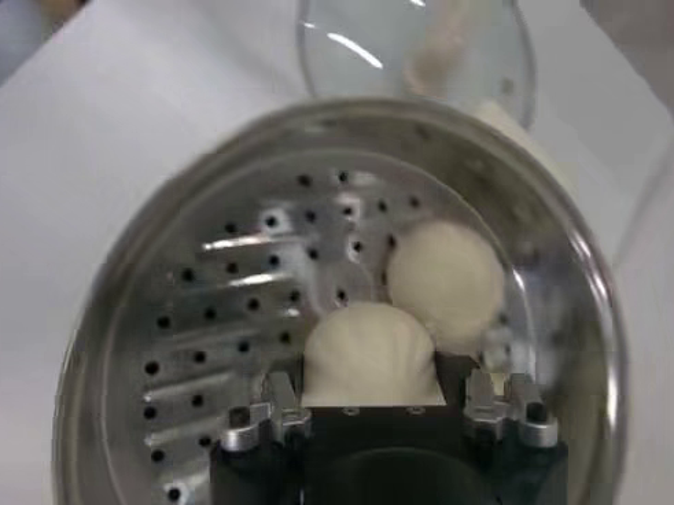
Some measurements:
[INFO] 3D distance between the perforated floor at (205, 330) and the spot at (341, 72): 31.7 centimeters
[INFO] which farther the perforated floor at (205, 330) vs the spot at (341, 72): the spot at (341, 72)
[INFO] nearest pick (the spot at (332, 161), the spot at (636, 384)): the spot at (332, 161)
[INFO] the spot at (186, 144) depth estimate: 40.9 centimeters
[INFO] farther object (the spot at (111, 239) | the spot at (312, 83)): the spot at (312, 83)
